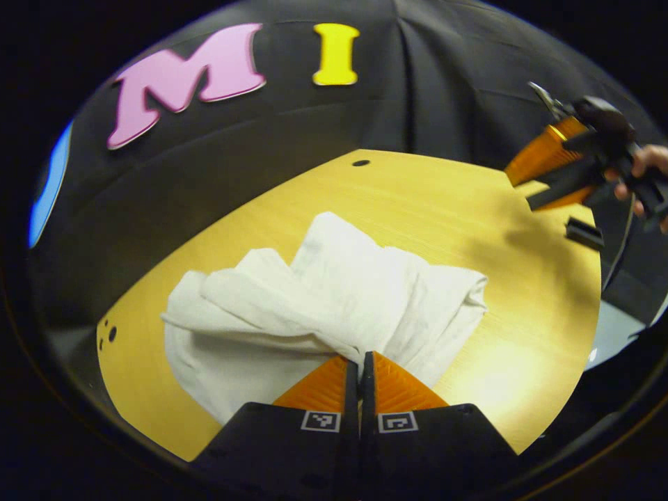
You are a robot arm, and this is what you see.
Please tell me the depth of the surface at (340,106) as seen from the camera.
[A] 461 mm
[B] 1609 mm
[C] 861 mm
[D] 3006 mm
[A] 461 mm

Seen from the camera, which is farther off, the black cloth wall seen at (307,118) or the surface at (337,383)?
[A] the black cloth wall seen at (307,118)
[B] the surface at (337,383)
[A] the black cloth wall seen at (307,118)

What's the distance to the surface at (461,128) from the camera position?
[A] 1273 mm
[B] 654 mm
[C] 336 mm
[B] 654 mm

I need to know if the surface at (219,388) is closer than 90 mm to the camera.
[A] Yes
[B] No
[B] No

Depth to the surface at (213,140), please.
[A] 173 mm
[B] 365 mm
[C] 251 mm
[B] 365 mm

